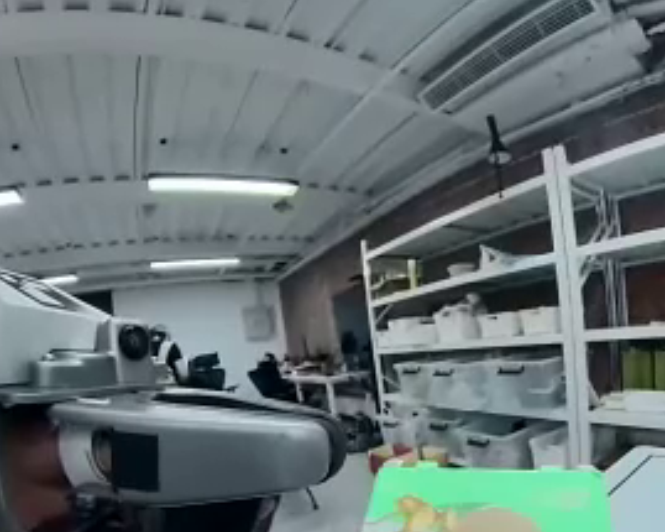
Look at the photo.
closer: the spot at pixel [594, 332] or the spot at pixel [359, 449]: The spot at pixel [594, 332].
estimated depth of the spot at pixel [604, 431]: 173cm.
which farther the spot at pixel [315, 520] or the spot at pixel [508, 463]: The spot at pixel [315, 520].
the spot at pixel [228, 100] depth value: 291cm.
the spot at pixel [530, 273] camera distance: 211cm.
the spot at pixel [315, 520] ↔ the spot at pixel [604, 431] distance: 200cm.
true distance the spot at pixel [359, 449] to the spot at pixel [530, 273]: 240cm.
